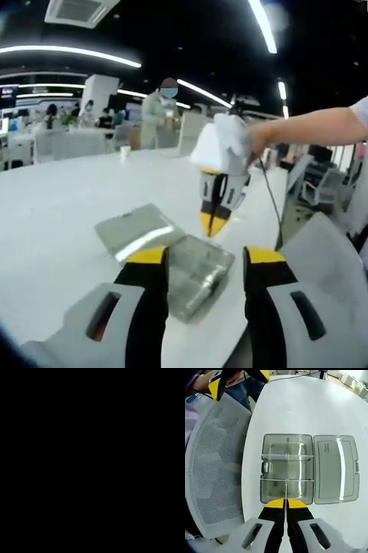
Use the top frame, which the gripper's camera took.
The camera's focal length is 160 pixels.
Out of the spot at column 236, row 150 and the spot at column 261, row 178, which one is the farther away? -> That's the spot at column 261, row 178.
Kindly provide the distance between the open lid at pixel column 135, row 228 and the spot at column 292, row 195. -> 276.0 centimeters
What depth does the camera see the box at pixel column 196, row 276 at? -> 23.3 centimeters, roughly.
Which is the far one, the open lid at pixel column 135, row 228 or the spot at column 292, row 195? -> The spot at column 292, row 195 is further away.
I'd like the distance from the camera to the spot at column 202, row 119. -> 134.6 centimeters, roughly.
